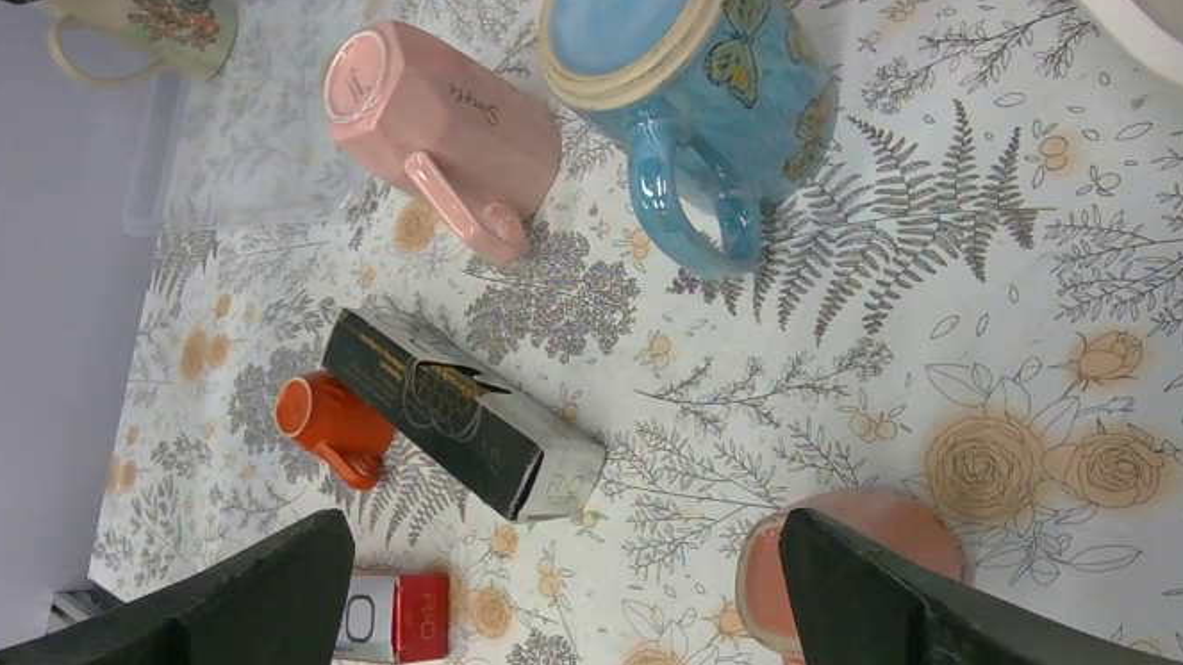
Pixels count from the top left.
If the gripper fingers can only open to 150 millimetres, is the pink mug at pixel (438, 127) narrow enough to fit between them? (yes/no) Yes
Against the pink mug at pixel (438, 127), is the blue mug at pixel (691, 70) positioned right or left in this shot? right
